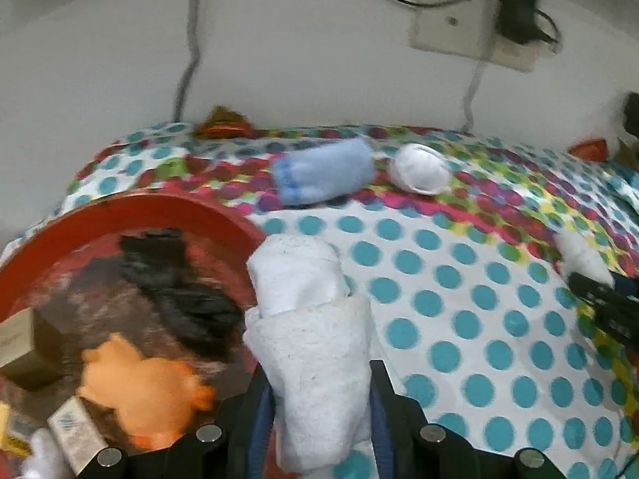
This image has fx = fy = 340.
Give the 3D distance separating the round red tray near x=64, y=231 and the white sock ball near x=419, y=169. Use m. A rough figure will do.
0.35 metres.
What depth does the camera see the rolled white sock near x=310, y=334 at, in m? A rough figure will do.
0.10 metres.
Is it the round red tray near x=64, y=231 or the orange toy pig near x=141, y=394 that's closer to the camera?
The orange toy pig.
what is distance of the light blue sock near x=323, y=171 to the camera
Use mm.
293 millimetres.
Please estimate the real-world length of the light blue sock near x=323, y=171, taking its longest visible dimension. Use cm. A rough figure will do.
9 centimetres.
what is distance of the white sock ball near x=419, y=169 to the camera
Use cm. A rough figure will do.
29 centimetres.
